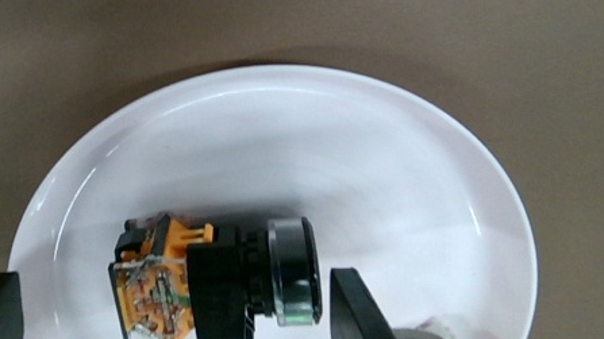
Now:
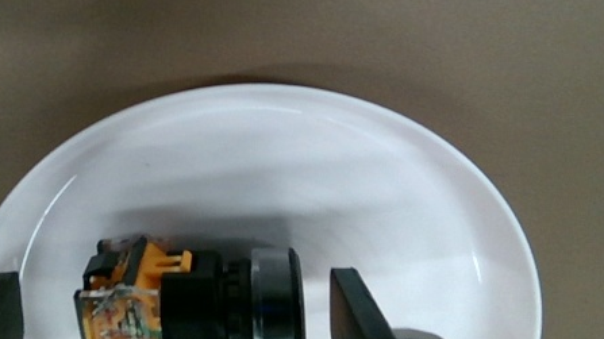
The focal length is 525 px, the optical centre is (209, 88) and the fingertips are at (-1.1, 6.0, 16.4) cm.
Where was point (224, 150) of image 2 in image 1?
[239, 129]
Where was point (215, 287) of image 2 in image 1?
[236, 254]
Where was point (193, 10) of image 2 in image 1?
[203, 2]
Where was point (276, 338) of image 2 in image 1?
[295, 297]
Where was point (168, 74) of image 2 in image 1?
[183, 62]
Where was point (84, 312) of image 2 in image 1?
[118, 282]
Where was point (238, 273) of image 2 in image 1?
[256, 241]
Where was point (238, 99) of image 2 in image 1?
[249, 81]
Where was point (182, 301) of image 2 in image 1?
[207, 269]
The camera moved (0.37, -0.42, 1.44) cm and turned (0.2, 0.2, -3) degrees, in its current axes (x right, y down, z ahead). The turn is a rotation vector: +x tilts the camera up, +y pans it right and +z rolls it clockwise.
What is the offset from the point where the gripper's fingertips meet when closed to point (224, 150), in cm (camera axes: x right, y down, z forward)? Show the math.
Match in image 1: (239, 129)
Lens distortion: small
With the camera's turn undone = (239, 129) rotated by (-0.2, -0.2, 3) degrees = (235, 132)
Disparity in y = 132 - 150 = -18 px
Pixels from centre = 132 - 88 = 44 px
Depth = (focal length * move down - pixels from centre * move ahead) / disparity = (525 * (-0.42) - 44 * 1.44) / (-18) = (-220.5 - 63.36) / (-18) = -283.86 / (-18) = 15.8 cm
Right of the camera = (x - centre x) * depth / focal length = (224 - 209) * 15.8 / 525 = 0.5 cm
Down from the camera = (y - centre y) * depth / focal length = (150 - 88) * 15.8 / 525 = 1.9 cm
From the fingertips = (right, down, depth) - fingertips = (0.5, 1.9, 15.8) - (-1.1, 6.0, 16.4) = (1.6, -4.1, -0.6) cm
Between the fingers? no
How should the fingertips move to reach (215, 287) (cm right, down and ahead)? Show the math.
Match in image 1: (236, 254)
Lens distortion: small
With the camera's turn undone = (236, 254) rotated by (-0.2, -0.2, 3) degrees = (225, 257)
Disparity in y = 257 - 287 = -30 px
Pixels from centre = 257 - 88 = 169 px
Depth = (focal length * move down - pixels from centre * move ahead) / disparity = (525 * (-0.42) - 169 * 1.44) / (-30) = (-220.5 - 243.36) / (-30) = -463.86 / (-30) = 15.5 cm
Right of the camera = (x - centre x) * depth / focal length = (215 - 209) * 15.5 / 525 = 0.2 cm
Down from the camera = (y - centre y) * depth / focal length = (287 - 88) * 15.5 / 525 = 5.9 cm
From the fingertips = (right, down, depth) - fingertips = (0.2, 5.9, 15.5) - (-1.1, 6.0, 16.4) = (1.3, -0.1, -0.9) cm
Between the fingers? yes
